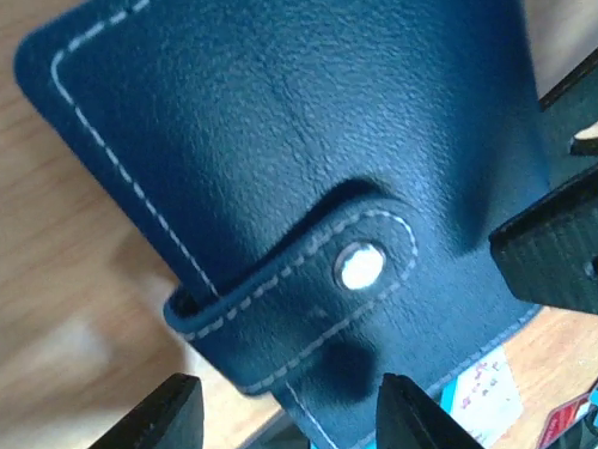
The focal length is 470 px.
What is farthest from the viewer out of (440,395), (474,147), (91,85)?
(440,395)

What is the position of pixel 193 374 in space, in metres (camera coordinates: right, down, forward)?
(-0.022, 0.032, 0.097)

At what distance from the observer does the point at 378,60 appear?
2.73 inches

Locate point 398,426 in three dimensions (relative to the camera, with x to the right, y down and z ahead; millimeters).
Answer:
(18, 36, 83)

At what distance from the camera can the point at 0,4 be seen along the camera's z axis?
2.31 inches

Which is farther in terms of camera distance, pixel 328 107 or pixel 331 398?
pixel 331 398

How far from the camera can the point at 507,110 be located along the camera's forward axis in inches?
3.37

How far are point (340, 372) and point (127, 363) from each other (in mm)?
41

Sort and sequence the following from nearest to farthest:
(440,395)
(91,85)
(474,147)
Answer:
(91,85) < (474,147) < (440,395)

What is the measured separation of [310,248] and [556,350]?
14.9cm

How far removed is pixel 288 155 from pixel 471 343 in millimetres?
66

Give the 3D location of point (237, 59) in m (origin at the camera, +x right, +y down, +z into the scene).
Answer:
(-0.008, -0.022, 0.062)

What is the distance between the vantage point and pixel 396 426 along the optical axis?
8.4 cm

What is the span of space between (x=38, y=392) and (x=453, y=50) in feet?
0.301

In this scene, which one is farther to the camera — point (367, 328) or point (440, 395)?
point (440, 395)

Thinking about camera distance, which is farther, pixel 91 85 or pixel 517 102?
pixel 517 102

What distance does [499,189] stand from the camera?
3.61 inches

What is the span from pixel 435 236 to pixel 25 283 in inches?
2.81

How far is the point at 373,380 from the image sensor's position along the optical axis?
0.317ft

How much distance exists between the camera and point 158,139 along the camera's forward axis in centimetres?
6.1

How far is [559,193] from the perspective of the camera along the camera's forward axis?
7.7cm

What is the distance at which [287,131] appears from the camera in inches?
2.68

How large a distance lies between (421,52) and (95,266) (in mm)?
63
